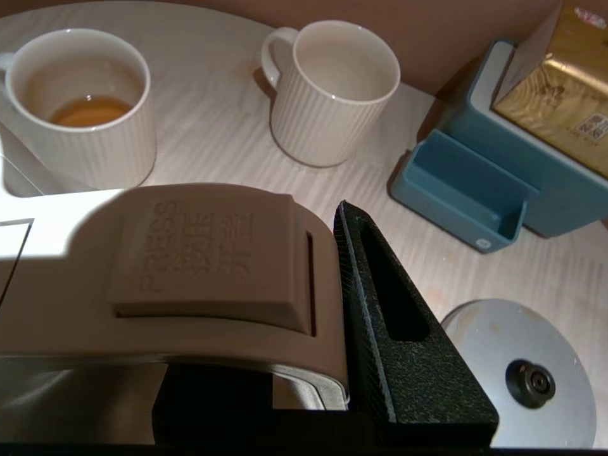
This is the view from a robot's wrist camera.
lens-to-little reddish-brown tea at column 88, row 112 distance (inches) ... 13
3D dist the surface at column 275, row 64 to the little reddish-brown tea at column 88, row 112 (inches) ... 7
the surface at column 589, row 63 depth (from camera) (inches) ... 13
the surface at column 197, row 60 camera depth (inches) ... 17
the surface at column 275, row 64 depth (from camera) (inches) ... 16
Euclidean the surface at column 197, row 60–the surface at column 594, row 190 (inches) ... 15
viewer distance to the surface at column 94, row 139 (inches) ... 10
